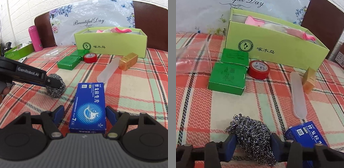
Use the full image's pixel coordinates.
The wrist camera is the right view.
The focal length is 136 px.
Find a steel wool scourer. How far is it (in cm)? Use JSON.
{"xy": [253, 138], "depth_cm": 14.2}
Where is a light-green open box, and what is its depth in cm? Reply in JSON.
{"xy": [273, 47], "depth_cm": 30.4}
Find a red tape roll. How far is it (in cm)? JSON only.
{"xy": [259, 69], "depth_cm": 27.1}
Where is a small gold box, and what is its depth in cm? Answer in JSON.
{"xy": [309, 80], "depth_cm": 28.5}
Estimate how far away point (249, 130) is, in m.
0.147
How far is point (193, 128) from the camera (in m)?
0.172
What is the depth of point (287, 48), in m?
0.308
